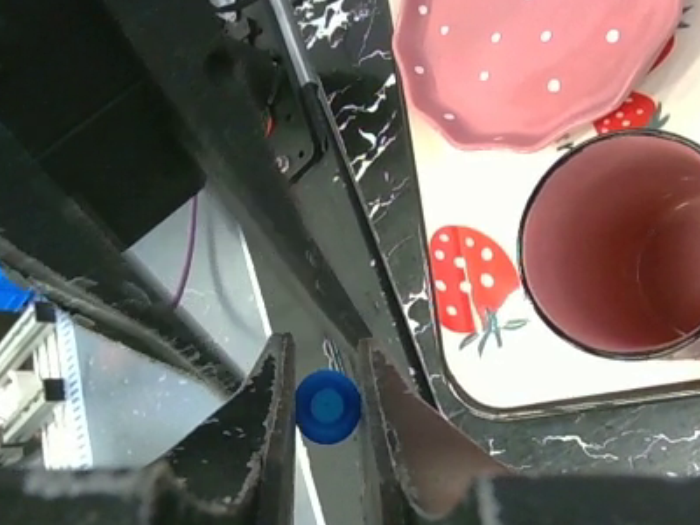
1. The surface at <60, 352> is how far from the camera?
Options: 0.56 m | 0.84 m
0.84 m
2. Please determine how far apart the surface at <394, 172> and the surface at <553, 16> are.
Options: 0.15 m | 0.09 m
0.15 m
3. Distance from the surface at <60, 352> to the surface at <331, 244>?
Options: 0.48 m | 0.97 m
0.48 m
4. From where this photo was taken, how far away is the surface at <394, 172>?
Options: 0.83 m | 0.50 m
0.50 m
5. What's the as-the-crow-flies distance from the surface at <256, 524> to the surface at <322, 219>?
Options: 1.87 m | 0.75 m | 1.18 m | 0.47 m
0.47 m
6. So is the surface at <256, 524> further from the camera than 0.06 m, would you say?
Options: Yes | No
Yes
7. how about the surface at <123, 65>, is it farther than 0.07 m from the camera
Options: No | Yes
Yes
